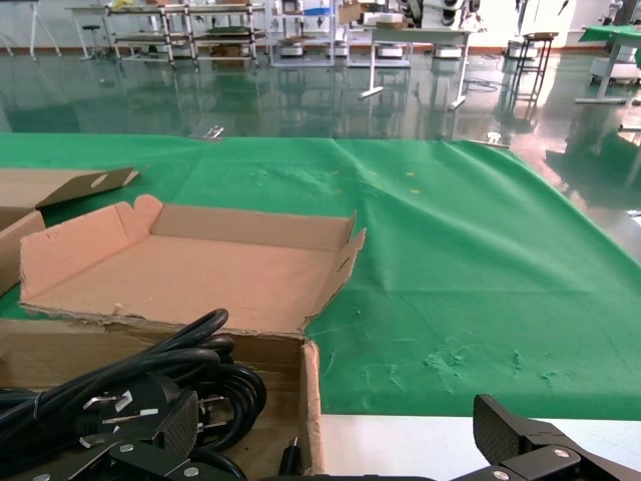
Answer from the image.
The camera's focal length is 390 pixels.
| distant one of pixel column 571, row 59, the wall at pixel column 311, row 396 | Pixel column 571, row 59 |
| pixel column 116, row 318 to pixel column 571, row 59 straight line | 574.2 cm |
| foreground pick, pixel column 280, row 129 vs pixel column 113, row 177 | Pixel column 113, row 177 |
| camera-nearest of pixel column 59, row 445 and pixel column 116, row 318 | Pixel column 59, row 445 |
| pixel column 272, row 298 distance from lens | 32.6 cm |
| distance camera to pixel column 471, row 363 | 29.5 cm |
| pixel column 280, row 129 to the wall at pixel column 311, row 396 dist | 292.5 cm |
